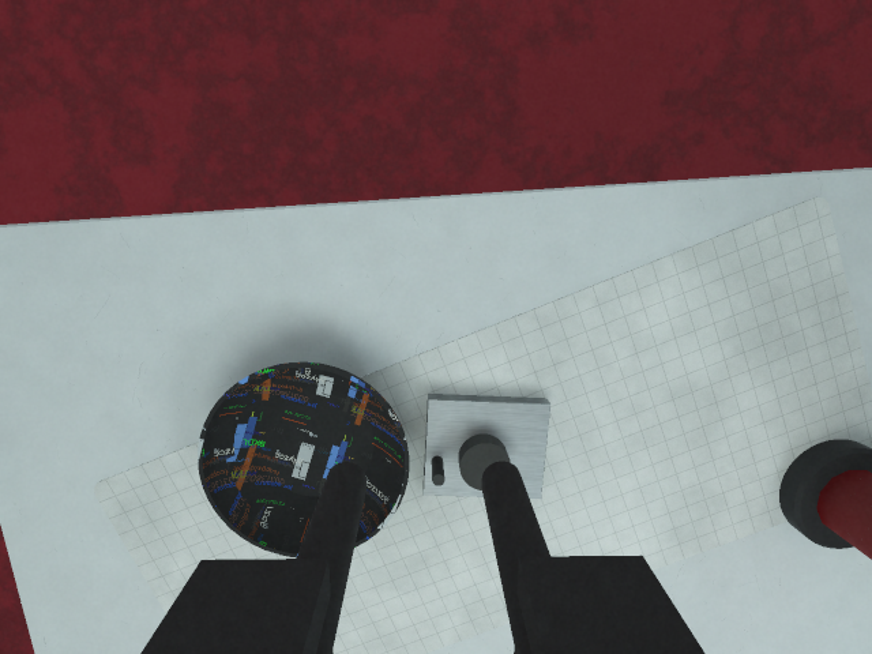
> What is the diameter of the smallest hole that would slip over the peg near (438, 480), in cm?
1
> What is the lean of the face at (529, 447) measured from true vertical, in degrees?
90
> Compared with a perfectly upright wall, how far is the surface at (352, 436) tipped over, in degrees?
90
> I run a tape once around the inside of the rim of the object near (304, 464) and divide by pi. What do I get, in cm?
15
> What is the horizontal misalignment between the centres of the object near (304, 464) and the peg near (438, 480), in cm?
10
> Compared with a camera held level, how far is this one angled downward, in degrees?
79
